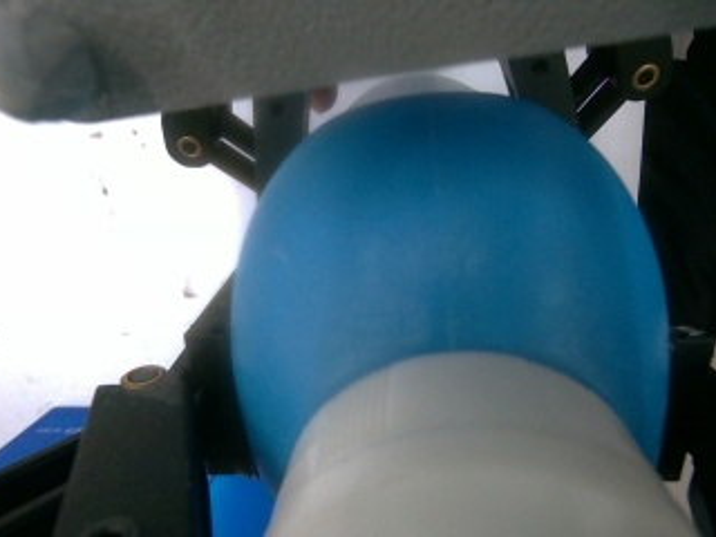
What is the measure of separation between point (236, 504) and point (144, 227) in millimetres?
165

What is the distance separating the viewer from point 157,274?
0.992 ft

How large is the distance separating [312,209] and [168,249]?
25.1 centimetres

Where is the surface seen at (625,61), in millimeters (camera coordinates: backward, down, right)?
(-74, -32, 42)

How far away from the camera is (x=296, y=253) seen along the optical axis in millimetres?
69

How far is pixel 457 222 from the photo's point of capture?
63mm

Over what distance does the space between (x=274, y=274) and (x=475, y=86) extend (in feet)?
0.656

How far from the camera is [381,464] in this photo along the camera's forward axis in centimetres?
4.6

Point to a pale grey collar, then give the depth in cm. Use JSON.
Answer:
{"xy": [473, 453], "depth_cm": 4.4}

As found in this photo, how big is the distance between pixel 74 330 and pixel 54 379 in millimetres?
48

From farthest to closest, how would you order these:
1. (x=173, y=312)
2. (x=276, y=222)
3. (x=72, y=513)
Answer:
1. (x=173, y=312)
2. (x=276, y=222)
3. (x=72, y=513)

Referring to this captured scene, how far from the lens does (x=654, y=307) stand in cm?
6.8

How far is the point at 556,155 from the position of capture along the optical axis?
66mm

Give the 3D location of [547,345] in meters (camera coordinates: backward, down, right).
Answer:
(-0.061, 0.010, 0.024)

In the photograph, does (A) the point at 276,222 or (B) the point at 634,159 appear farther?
(B) the point at 634,159

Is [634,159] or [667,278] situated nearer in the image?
[634,159]

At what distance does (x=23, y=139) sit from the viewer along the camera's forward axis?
0.285 meters

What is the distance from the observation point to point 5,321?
13.17 inches
